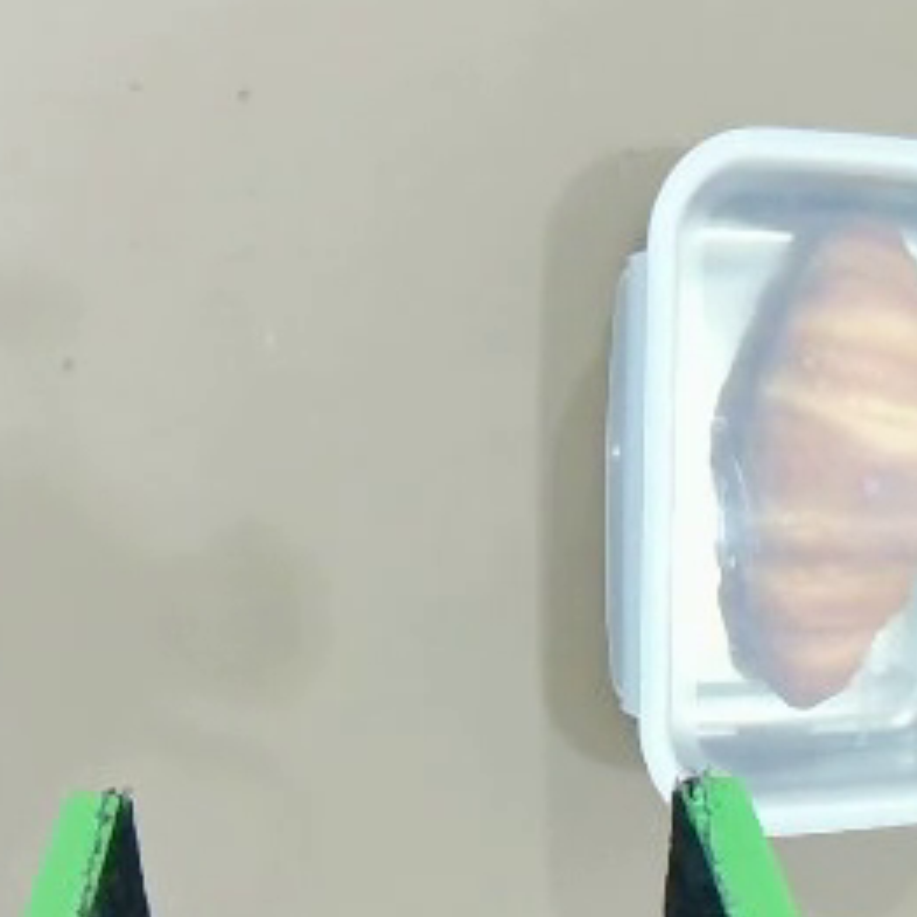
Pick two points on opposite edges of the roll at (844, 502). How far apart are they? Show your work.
Real size ~ 13.6 cm
Opposite edges: (825, 233), (857, 673)
Size in pixels = sqrt((857 - 825)**2 + (673 - 233)**2) = 441 px
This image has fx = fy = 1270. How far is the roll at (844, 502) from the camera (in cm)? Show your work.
Distance = focal length * real size / size in pixels = 1270 * 13.6 / 441 = 39.2 cm
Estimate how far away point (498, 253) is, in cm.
37.4
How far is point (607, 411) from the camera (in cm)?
38.3
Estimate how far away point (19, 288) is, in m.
0.36
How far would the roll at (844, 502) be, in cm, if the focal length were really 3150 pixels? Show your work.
Distance = focal length * real size / size in pixels = 3150 * 13.6 / 441 = 97.1 cm
